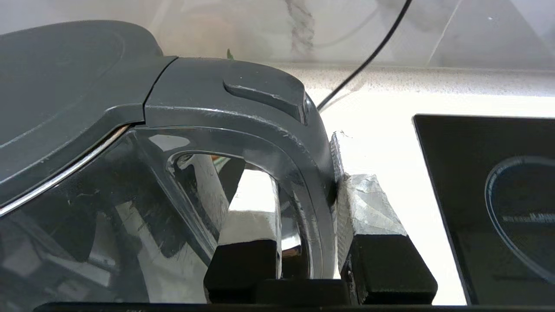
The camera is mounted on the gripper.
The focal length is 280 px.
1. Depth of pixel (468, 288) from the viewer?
It's about 32.2cm away.
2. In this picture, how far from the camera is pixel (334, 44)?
Approximately 44.6cm.
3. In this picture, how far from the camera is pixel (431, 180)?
Maybe 40.3cm.
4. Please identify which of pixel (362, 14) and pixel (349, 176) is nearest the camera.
That would be pixel (349, 176).
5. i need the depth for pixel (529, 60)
I'd say 45.8cm.
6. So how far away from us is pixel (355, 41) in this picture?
Somewhere near 44.0cm.
